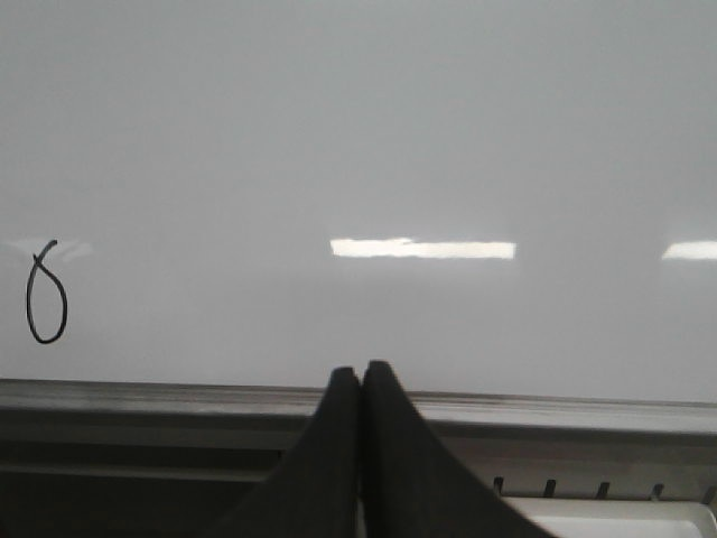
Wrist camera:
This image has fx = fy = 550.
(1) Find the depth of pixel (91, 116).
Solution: 0.350 metres from the camera.
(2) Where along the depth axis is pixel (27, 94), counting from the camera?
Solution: I'd estimate 0.355 metres.
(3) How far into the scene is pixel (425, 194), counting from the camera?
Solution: Maybe 0.331 metres.
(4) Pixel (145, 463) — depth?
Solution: Depth: 0.431 metres.
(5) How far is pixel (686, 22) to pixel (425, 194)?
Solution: roughly 0.178 metres
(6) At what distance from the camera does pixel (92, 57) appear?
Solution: I'd say 0.350 metres.
